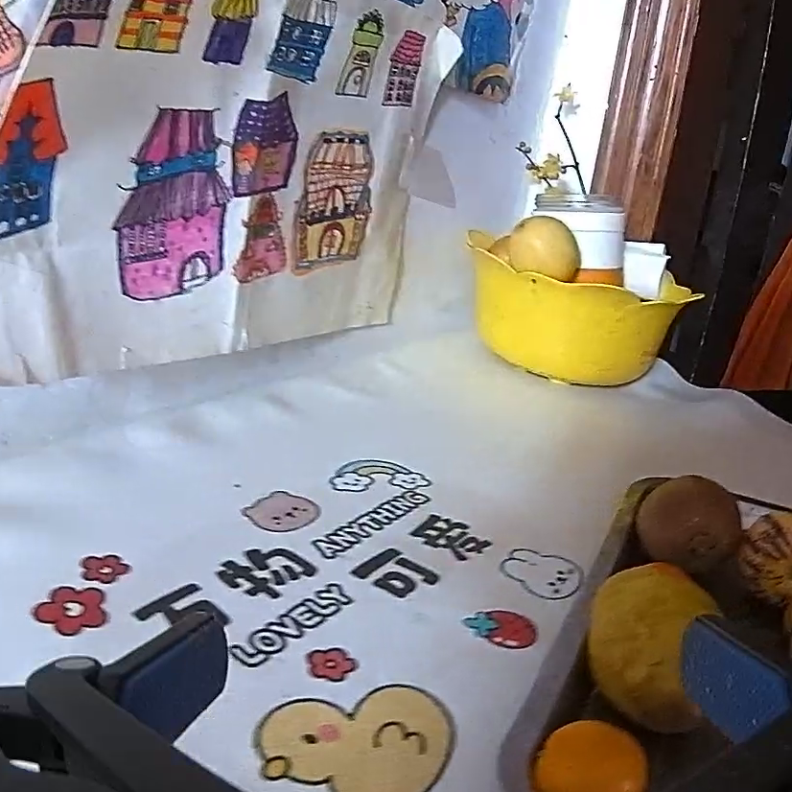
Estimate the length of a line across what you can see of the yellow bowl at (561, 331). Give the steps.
True size ~ 16.4 cm
Opposite edges: (476, 296), (663, 338)
Size in the image = sqrt((663 - 476)**2 + (338 - 296)**2) = 192 px
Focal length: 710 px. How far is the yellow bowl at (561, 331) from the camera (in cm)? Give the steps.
Depth = focal length * true size / size in the image = 710 * 16.4 / 192 = 60.6 cm
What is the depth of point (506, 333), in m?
0.591
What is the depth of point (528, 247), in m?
0.529
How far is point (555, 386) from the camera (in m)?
0.594
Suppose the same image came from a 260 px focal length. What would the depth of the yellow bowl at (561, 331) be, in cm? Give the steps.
Depth = focal length * true size / size in the image = 260 * 16.4 / 192 = 22.2 cm
